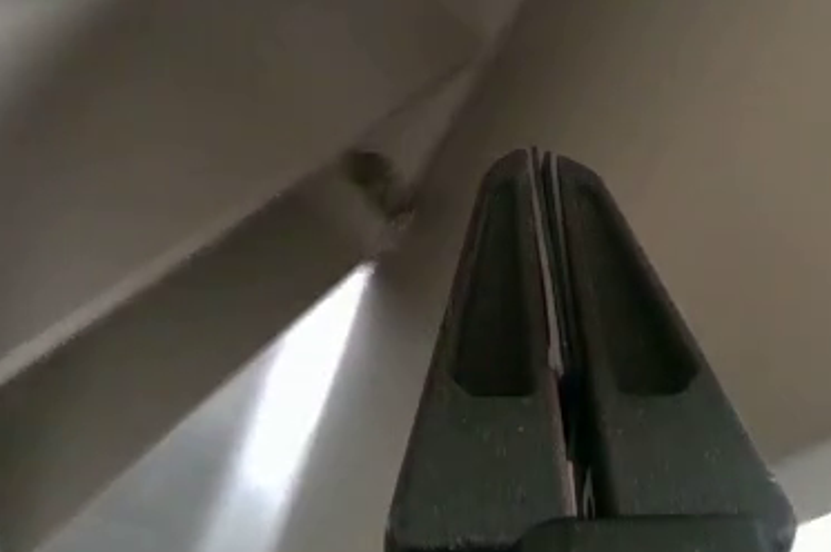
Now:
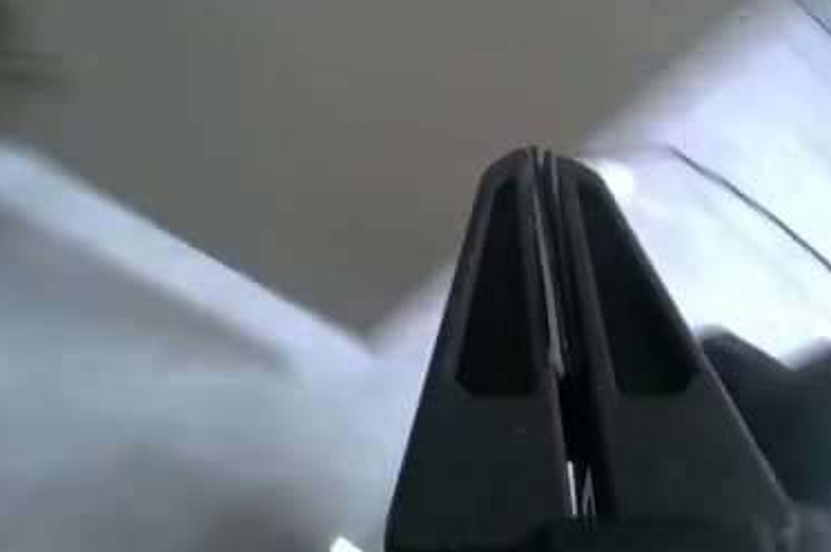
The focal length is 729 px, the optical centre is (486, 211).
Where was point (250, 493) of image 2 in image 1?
out of view
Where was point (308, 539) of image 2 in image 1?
out of view
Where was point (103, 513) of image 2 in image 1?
out of view
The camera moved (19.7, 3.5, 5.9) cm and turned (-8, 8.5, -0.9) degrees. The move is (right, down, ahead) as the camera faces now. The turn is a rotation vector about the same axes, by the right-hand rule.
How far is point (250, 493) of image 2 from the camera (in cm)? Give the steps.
In image 1: out of view, so can't triangulate
Depth by eye: about 71.5 cm
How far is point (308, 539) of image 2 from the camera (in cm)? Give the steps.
In image 1: out of view, so can't triangulate
Depth by eye: about 72.6 cm
